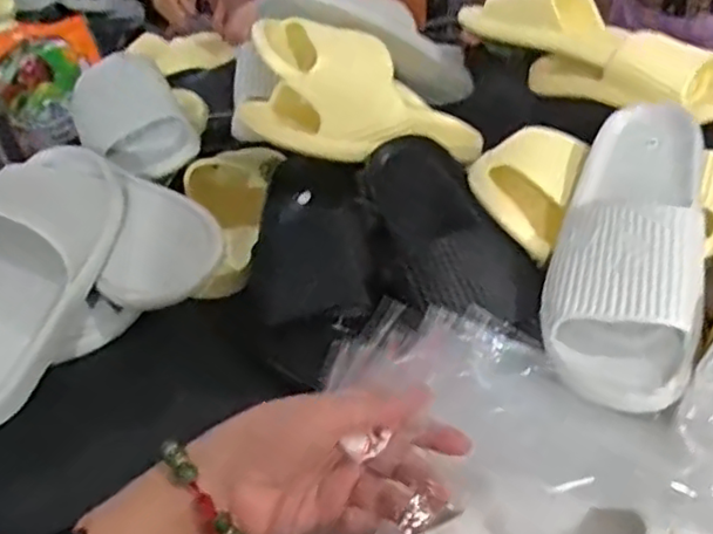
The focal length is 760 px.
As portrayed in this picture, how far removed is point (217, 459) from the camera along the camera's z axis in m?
0.375

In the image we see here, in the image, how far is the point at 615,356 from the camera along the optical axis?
496mm

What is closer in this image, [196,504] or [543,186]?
[196,504]

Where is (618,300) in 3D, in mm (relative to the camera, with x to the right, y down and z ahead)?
(181, 23, 504)

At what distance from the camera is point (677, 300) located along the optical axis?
19.04 inches

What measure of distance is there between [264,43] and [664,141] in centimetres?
39.2

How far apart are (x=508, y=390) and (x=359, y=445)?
139mm

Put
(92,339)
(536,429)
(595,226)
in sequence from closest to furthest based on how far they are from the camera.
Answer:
(536,429) < (595,226) < (92,339)

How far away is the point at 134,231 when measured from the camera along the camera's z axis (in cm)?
68.2

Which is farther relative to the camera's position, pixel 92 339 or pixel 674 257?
pixel 92 339

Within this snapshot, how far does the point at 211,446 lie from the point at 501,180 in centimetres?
33.5

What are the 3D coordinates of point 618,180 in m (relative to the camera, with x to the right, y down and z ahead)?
(0.208, -0.068, 0.584)

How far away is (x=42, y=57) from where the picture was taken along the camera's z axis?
1065mm

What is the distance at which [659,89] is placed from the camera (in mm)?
752

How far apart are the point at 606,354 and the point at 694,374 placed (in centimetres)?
5.8

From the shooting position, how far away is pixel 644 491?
1.418ft

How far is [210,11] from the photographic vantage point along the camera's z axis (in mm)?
1560

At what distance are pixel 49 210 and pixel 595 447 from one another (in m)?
0.491

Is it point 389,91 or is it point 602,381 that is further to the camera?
point 389,91

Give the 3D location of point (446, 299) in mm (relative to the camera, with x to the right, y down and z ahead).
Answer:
(68, 25, 561)

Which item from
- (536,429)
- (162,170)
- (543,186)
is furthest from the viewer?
(162,170)

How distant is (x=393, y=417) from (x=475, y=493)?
7.5cm

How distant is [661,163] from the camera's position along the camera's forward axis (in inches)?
22.77
